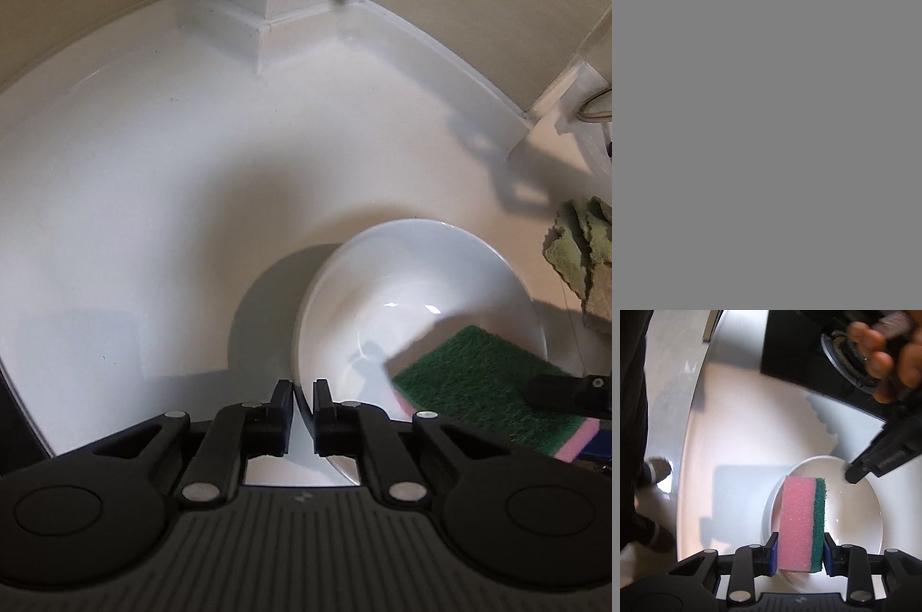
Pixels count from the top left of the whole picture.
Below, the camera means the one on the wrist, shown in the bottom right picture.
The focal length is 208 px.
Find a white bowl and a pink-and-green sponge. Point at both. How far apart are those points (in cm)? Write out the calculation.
White bowl: at (859, 519), depth: about 25.0 cm
Pink-and-green sponge: at (801, 524), depth: about 12.4 cm
Offset in the image plane: about 7.6 cm
Depth offset = 25.0 - 12.4 = 12.6 cm
Total distance = sqrt(offset in the image plane^2 + depth offset^2) = sqrt(7.6^2 + 12.6^2) = 14.7 cm
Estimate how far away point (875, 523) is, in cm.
24.0
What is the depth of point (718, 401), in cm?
24.1
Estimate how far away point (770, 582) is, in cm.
23.3
